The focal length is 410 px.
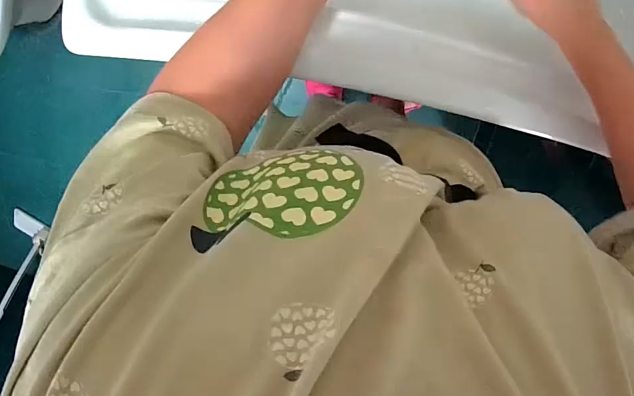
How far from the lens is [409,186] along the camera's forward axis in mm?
214

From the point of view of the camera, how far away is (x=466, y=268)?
0.209 meters

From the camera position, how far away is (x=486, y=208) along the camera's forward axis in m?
0.247

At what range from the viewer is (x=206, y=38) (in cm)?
27.8

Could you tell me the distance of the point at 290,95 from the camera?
128.7 centimetres

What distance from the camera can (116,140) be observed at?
243 mm

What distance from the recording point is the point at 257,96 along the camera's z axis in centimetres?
30.5
